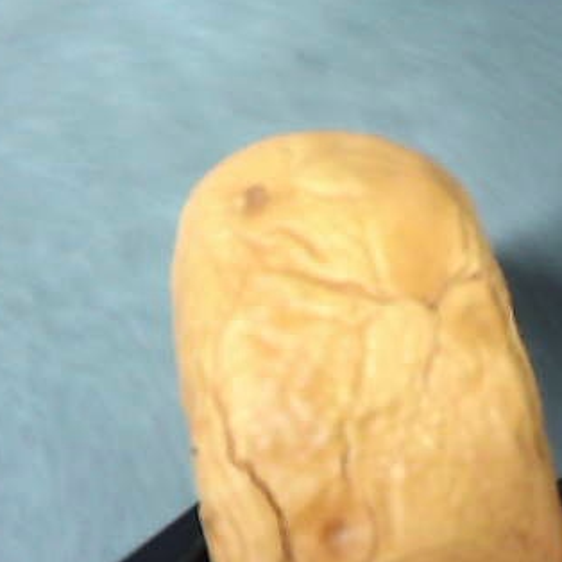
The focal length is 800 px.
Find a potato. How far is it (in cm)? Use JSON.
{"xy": [389, 539], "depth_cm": 9.3}
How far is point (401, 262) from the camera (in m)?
0.10
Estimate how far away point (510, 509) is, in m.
0.10
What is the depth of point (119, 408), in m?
0.20
